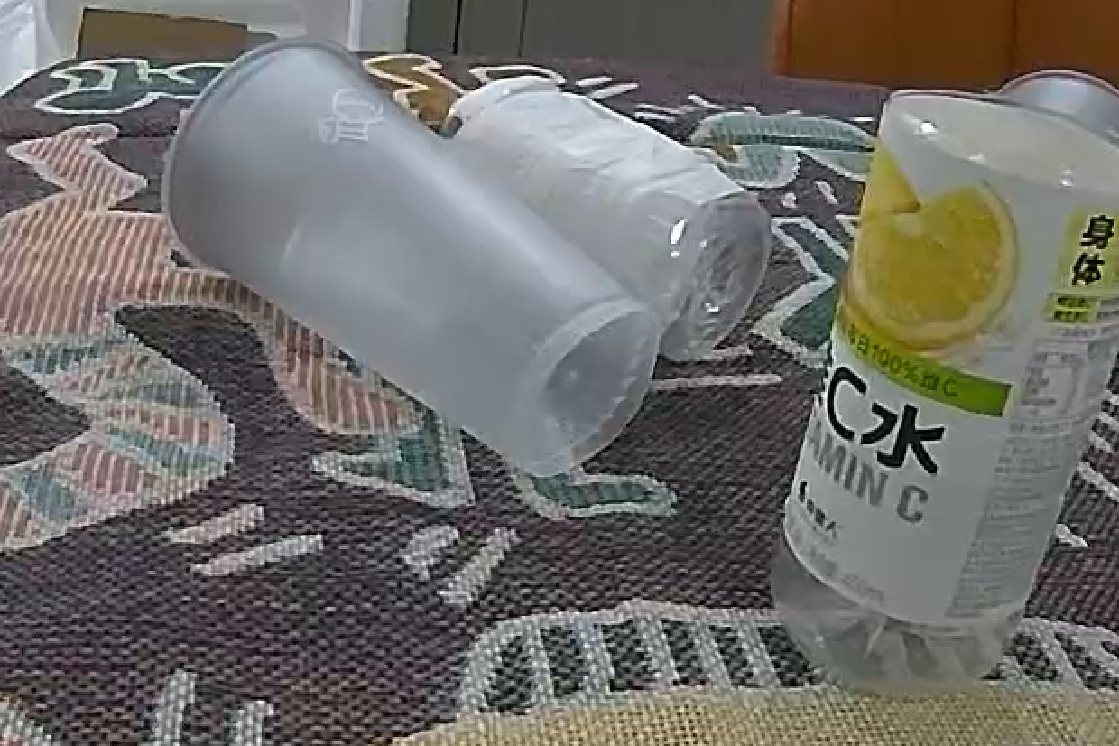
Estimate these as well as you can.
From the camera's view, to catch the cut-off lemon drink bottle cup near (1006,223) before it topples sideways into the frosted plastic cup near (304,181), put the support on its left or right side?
Left.
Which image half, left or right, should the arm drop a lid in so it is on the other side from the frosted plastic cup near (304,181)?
Right.
